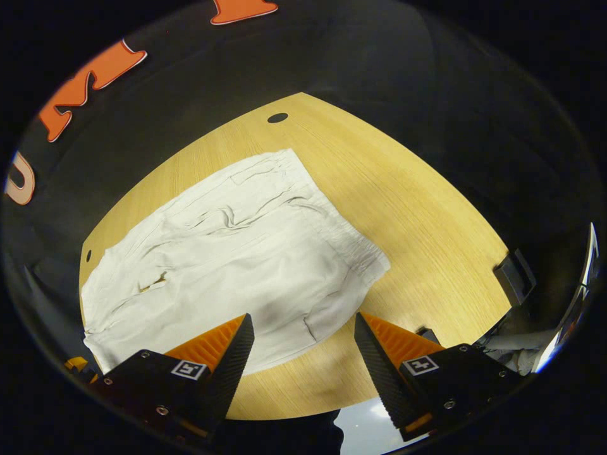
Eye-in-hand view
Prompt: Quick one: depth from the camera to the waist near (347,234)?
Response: 9.6 inches

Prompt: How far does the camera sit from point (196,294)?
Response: 9.2 inches

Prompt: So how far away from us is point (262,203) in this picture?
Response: 11.8 inches

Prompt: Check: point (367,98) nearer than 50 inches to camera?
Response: yep

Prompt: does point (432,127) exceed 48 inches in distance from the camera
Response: nope

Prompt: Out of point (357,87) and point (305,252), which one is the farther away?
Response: point (357,87)

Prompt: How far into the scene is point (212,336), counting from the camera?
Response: 4.0 inches

